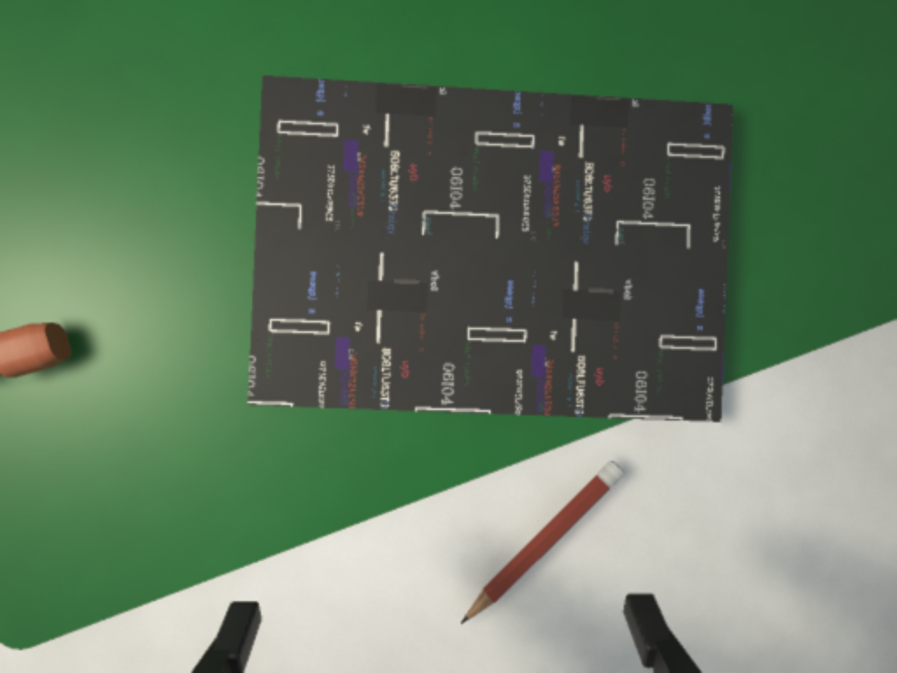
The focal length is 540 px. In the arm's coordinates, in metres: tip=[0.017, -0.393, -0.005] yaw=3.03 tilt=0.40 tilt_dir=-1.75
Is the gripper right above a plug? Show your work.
Plug: pixel (32, 347)
Where the gripper would land: (437, 519)
Error right in the image ≈ -0.142 m
Error up in the image ≈ 0.069 m
Image right, in the arm's axes = (cos(yaw), sin(yaw)) = (cos(3.03), sin(3.03)) = (-0.994, 0.111)
Image up, in the arm's axes = (-sin(yaw), cos(yaw)) = (-0.111, -0.994)
Move = error right × image right + error up × image up = -0.142 × (-0.994, 0.111) + 0.069 × (-0.111, -0.994) = (0.133, -0.084) m
Goal = tip + move = (0.017, -0.393) + (0.133, -0.084) = (0.150, -0.477) m
Distance to move = √(0.133² + (-0.084)²) = 0.157 m
Lined up (within 0.02 m)? 0.157 ≥ 0.02, so no
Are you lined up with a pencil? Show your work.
Pencil: pixel (547, 537)
Where the gripper would land: (437, 519)
Error right in the image ≈ 0.042 m
Error up in the image ≈ -0.005 m
Image right, in the arm's axes = (cos(yaw), sin(yaw)) = (cos(3.03), sin(3.03)) = (-0.994, 0.111)
Image up, in the arm's axes = (-sin(yaw), cos(yaw)) = (-0.111, -0.994)
Move = error right × image right + error up × image up = 0.042 × (-0.994, 0.111) + (-0.005) × (-0.111, -0.994) = (-0.041, 0.010) m
Goal = tip + move = (0.017, -0.393) + (-0.041, 0.010) = (-0.024, -0.383) m
Distance to move = √((-0.041)² + 0.010²) = 0.042 m
Lined up (within 0.02 m)? 0.042 ≥ 0.02, so no
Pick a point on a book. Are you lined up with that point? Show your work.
Book: pixel (489, 251)
Where the gripper would land: (437, 519)
Error right in the image ≈ 0.021 m
Error up in the image ≈ 0.103 m
Image right, in the arm's axes = (cos(yaw), sin(yaw)) = (cos(3.03), sin(3.03)) = (-0.994, 0.111)
Image up, in the arm's axes = (-sin(yaw), cos(yaw)) = (-0.111, -0.994)
Move = error right × image right + error up × image up = 0.021 × (-0.994, 0.111) + 0.103 × (-0.111, -0.994) = (-0.032, -0.100) m
Goal = tip + move = (0.017, -0.393) + (-0.032, -0.100) = (-0.015, -0.493) m
Distance to move = √((-0.032)² + (-0.100)²) = 0.105 m
Lined up (within 0.02 m)? 0.105 ≥ 0.02, so no
